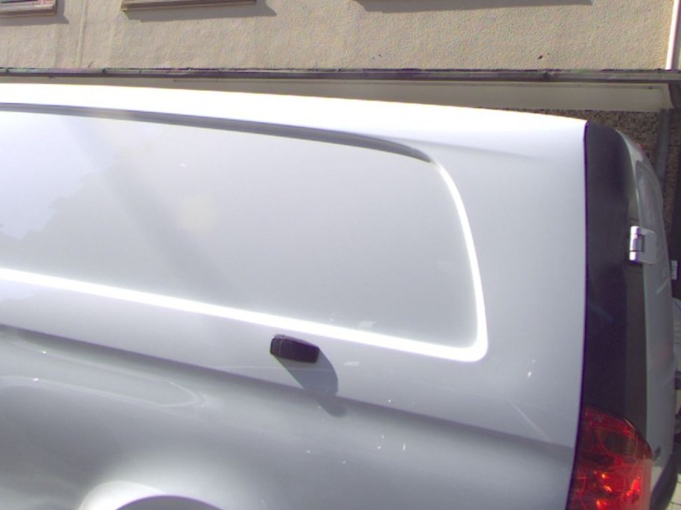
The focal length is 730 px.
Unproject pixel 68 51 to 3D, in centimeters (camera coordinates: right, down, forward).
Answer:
(-412, -295, 1067)

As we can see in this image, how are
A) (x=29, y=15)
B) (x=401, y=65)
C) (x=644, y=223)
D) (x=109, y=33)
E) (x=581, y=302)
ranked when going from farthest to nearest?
(x=29, y=15)
(x=109, y=33)
(x=401, y=65)
(x=644, y=223)
(x=581, y=302)

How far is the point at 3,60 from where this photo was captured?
1132cm

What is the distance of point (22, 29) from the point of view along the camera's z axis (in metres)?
11.1

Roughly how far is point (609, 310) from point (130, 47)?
973 centimetres

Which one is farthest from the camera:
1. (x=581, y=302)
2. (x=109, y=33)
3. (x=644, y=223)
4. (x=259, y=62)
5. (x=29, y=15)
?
(x=29, y=15)

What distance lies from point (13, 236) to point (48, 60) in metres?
9.69

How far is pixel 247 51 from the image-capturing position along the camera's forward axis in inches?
363

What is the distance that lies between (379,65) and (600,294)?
718cm

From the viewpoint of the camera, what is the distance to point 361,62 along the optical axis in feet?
27.8

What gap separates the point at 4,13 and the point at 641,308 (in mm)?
12099

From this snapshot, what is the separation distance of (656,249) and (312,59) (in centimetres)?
768

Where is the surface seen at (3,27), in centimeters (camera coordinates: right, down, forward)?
(-547, -353, 1135)

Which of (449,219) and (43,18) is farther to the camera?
(43,18)

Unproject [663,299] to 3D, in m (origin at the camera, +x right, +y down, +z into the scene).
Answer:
(0.65, 0.08, 1.55)

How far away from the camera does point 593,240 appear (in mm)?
1573

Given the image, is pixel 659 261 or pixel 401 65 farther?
pixel 401 65

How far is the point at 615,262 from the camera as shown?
60.9 inches

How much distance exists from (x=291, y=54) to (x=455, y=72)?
2.82 meters

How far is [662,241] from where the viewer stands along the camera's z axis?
158 cm

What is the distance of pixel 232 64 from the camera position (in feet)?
30.5

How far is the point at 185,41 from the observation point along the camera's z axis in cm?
967

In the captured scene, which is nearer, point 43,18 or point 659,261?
point 659,261
